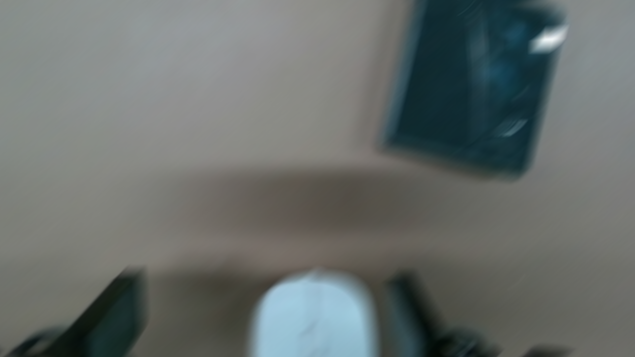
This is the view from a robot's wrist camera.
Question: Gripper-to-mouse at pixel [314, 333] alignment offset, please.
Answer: To line the gripper up with the mouse at pixel [314, 333], it should move 0.8 inches to the right and 1.3 inches down.

